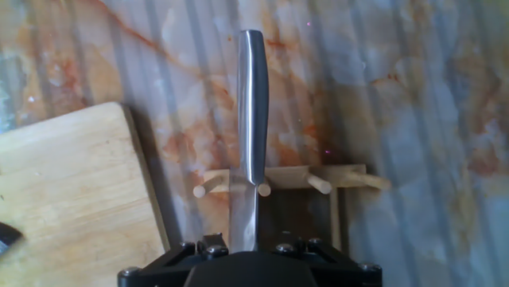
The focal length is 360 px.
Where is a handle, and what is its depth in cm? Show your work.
Location: (251, 74)
Edge pixels: (252, 30), (254, 185)
Apparent size = sqrt((254 - 252)^2 + (185 - 30)^2) = 155 px
Real size: about 11.7 cm
Depth = focal length * real size / apparent size = 360 * 11.7 / 155 = 27.2 cm
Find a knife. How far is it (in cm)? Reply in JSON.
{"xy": [246, 174], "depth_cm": 27.1}
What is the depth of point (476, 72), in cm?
35.9
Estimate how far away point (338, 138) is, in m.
0.359
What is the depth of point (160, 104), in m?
0.361
